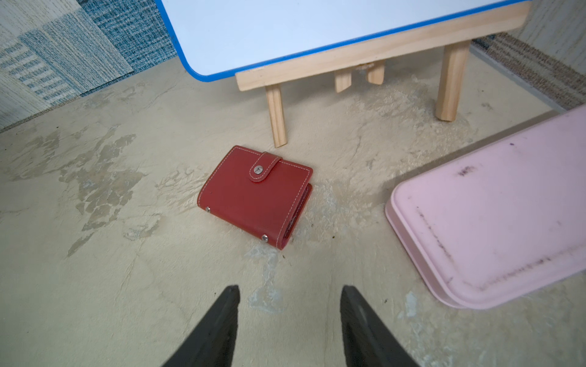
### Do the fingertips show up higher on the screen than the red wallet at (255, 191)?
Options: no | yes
no

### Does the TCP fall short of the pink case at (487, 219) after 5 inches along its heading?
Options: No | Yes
No

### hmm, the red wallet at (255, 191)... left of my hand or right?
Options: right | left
left

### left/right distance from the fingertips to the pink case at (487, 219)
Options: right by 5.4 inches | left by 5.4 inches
right by 5.4 inches

